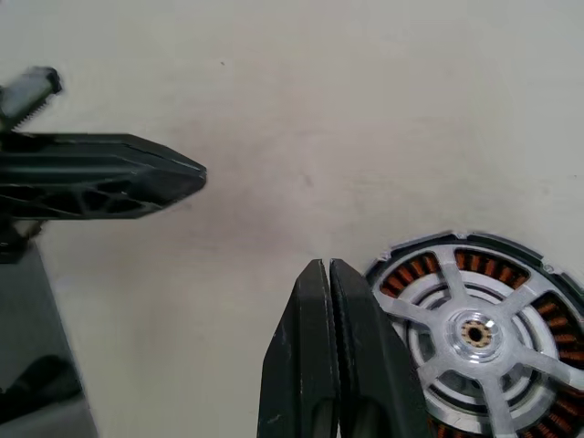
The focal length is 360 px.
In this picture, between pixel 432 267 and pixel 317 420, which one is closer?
pixel 317 420

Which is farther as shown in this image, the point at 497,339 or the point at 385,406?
the point at 497,339

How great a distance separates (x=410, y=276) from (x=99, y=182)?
12.0cm

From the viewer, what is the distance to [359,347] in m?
0.07

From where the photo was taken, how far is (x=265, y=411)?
6.1 cm

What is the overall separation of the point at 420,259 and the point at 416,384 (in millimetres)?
87

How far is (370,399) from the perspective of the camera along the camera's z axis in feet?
0.20

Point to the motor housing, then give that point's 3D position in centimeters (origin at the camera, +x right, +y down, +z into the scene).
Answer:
(416, 270), at (5.1, 2.1, 14.2)

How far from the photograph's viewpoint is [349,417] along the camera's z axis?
0.211 feet

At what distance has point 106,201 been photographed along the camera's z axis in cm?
12.3

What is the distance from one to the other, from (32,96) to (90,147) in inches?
1.98

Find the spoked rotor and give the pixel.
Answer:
[475, 333]

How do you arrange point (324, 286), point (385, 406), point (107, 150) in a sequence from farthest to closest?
point (107, 150)
point (324, 286)
point (385, 406)

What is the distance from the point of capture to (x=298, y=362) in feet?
0.21

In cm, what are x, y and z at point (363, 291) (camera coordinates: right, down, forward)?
(1.7, 1.6, 8.1)

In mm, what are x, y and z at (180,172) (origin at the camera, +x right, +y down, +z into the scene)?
(-38, -16, 125)

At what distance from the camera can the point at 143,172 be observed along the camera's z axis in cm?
11.7

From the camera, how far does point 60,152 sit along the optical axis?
0.12 metres

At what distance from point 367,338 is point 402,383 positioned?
0.033 ft
